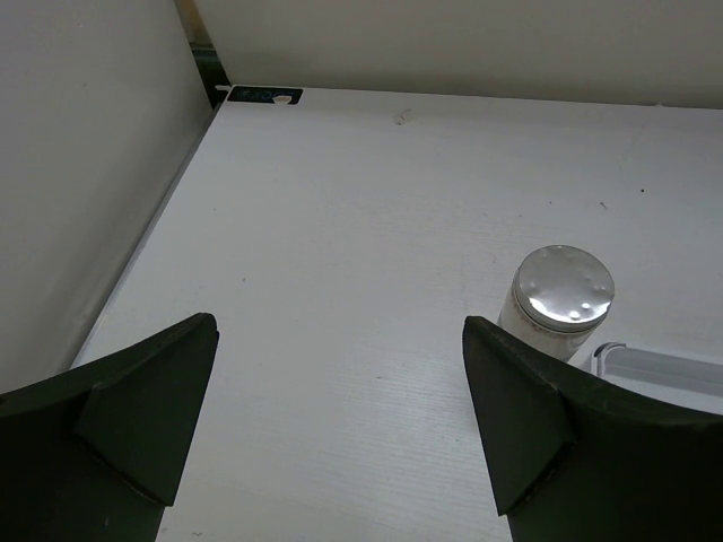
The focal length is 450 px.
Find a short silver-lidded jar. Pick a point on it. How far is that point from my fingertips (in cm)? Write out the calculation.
Where the fingertips would meet: pixel (337, 325), depth ≈ 14.9 cm
Short silver-lidded jar: pixel (560, 294), depth ≈ 26.8 cm
Forward = object depth - fingertip depth = 26.8 - 14.9 = 11.9 cm
Right of the fingertips ≈ 13.2 cm
Down from the fingertips ≈ -0.5 cm
Straight-line distance = sqrt(forward^2 + right^2 + down^2) = sqrt(11.9^2 + 13.2^2 + (-0.5)^2) = 17.8 cm
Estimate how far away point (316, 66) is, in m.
0.623
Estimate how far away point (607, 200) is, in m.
0.482
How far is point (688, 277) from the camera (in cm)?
42.4
